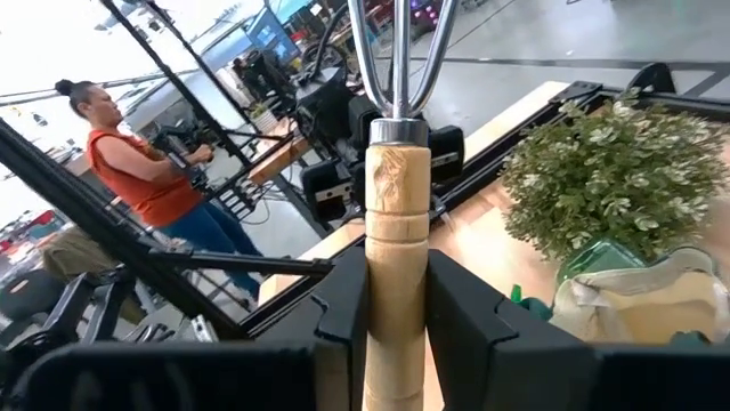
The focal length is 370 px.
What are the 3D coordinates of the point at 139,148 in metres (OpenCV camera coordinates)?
(-1.152, -0.284, 1.898)

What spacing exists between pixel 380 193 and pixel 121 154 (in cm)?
208.4

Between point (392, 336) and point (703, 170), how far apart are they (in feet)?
1.12

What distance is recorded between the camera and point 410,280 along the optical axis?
0.302ft

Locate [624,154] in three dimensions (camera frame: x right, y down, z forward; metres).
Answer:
(0.224, -0.042, 0.315)

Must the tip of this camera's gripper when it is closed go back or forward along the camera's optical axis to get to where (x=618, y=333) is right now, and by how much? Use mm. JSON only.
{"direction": "forward", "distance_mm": 121}

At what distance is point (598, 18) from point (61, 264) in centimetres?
403.0

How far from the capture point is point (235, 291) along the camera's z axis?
8.945ft

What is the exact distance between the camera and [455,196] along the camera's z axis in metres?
0.59

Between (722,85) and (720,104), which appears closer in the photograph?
(720,104)

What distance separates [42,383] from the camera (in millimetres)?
34

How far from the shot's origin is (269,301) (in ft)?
2.23

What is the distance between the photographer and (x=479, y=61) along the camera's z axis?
11.967ft

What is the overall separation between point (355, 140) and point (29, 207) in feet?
14.42

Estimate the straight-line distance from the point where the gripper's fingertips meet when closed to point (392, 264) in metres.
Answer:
0.02

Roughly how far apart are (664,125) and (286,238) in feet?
9.05

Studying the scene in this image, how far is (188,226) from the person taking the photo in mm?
1887

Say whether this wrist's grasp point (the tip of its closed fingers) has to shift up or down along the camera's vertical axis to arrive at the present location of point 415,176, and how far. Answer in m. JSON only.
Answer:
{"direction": "up", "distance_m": 0.025}

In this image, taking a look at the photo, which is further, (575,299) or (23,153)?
(23,153)

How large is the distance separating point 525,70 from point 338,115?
2933 mm

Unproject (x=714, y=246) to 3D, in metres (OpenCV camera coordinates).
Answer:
(0.309, 0.037, 0.323)

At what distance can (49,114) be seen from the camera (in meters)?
3.59

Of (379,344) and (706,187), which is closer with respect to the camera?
(379,344)

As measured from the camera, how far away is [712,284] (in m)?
0.18

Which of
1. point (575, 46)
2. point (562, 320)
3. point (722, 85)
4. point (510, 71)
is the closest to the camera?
point (562, 320)

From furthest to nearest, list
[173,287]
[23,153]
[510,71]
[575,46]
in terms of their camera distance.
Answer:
[510,71]
[575,46]
[173,287]
[23,153]

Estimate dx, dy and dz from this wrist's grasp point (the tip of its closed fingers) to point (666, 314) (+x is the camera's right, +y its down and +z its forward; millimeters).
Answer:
(166, 46, 104)
